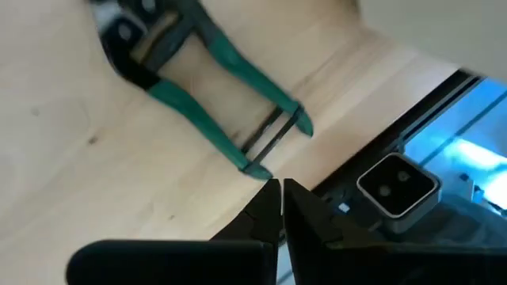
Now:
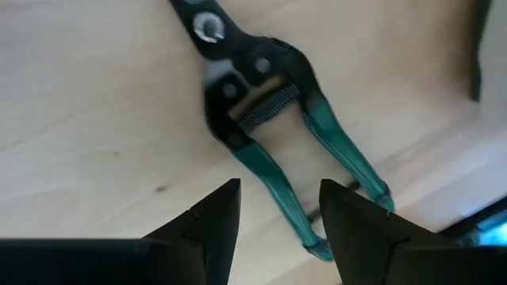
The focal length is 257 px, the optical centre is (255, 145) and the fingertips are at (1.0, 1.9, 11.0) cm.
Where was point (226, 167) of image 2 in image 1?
[149, 109]
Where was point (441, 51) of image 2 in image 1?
out of view
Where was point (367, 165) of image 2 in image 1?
[279, 88]
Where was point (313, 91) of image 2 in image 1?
[202, 21]
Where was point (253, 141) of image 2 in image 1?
[162, 79]
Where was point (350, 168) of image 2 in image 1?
[265, 93]
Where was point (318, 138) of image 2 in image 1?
[227, 69]
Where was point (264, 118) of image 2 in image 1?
[166, 55]
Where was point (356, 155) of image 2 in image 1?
[267, 81]
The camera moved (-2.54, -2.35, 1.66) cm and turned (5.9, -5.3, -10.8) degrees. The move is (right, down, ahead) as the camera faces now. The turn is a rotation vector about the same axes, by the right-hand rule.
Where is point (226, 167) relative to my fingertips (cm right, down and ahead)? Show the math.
In image 1: (149, 109)
Lens distortion: small
Corrected for the turn = (149, 109) rotated by (-5.9, 5.3, 10.8) degrees = (183, 120)
Shift in y = 120 - 167 = -47 px
Pixels from centre = 120 - 145 = -25 px
Depth = (focal length * move down - pixels from centre * move ahead) / shift = (257 * (-2.35) - (-25) * 1.66) / (-47) = (-603.95 - (-41.5)) / (-47) = -562.45 / (-47) = 12.0 cm
Right of the camera = (x - centre x) * depth / focal length = (226 - 255) * 12.0 / 257 = -1.4 cm
Down from the camera = (y - centre y) * depth / focal length = (167 - 145) * 12.0 / 257 = 1.0 cm
From the fingertips = (right, down, depth) - fingertips = (-1.4, 1.0, 12.0) - (1.0, 1.9, 11.0) = (-2.4, -0.9, 1.0) cm
Would closing now pinch that exact spot? maybe
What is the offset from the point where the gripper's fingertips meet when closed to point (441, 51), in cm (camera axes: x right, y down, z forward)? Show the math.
In image 1: out of view, so can't triangulate
Depth by eye ≈ 12.2 cm
Right of the camera = (x - centre x) * depth / focal length = (441 - 255) * 12.2 / 257 = 8.8 cm
Down from the camera = (y - centre y) * depth / focal length = (51 - 145) * 12.2 / 257 = -4.5 cm
From the fingertips = (right, down, depth) - fingertips = (8.8, -4.5, 12.2) - (1.0, 1.9, 11.0) = (7.8, -6.4, 1.2) cm
Would closing now pinch that exact spot? no
